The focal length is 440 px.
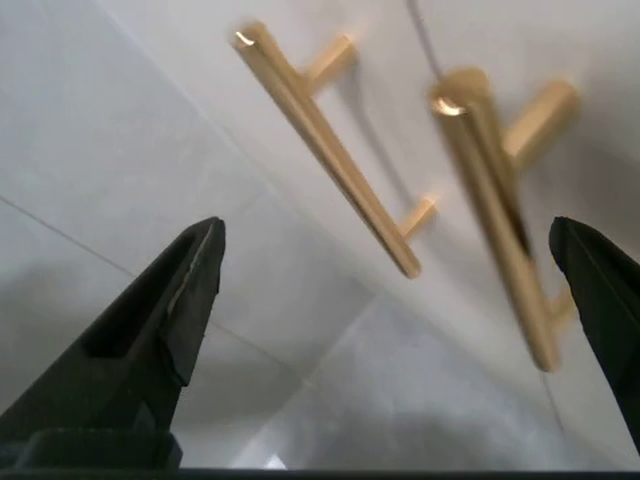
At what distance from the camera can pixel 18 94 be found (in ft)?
1.36

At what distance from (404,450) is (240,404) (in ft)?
0.98

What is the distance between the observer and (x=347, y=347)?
2.865 feet

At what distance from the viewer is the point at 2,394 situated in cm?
56.0

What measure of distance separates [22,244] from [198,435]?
45.6cm

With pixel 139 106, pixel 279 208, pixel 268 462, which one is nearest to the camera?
pixel 139 106

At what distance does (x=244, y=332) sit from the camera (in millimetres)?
715

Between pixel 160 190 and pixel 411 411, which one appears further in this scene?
pixel 411 411

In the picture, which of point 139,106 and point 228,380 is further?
point 228,380

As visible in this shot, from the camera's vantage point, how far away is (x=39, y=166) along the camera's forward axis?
1.477 ft

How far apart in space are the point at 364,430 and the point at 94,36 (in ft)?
2.29

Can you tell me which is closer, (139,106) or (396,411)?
(139,106)

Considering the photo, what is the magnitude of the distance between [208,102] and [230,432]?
60.6 centimetres

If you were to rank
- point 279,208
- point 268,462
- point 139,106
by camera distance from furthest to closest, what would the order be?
point 268,462 > point 279,208 > point 139,106

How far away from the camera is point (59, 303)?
0.53 metres

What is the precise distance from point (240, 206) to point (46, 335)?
0.28 m

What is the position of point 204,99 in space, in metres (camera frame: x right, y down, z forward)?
(-0.121, -0.149, 0.475)

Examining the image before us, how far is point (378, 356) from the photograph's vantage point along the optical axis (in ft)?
2.76

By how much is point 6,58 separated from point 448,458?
742 mm

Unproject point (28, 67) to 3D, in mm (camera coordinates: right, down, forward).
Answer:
(-257, -153, 411)

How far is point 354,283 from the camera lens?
2.657 ft

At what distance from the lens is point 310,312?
2.525ft

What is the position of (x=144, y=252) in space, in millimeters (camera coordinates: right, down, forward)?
(-212, 16, 554)
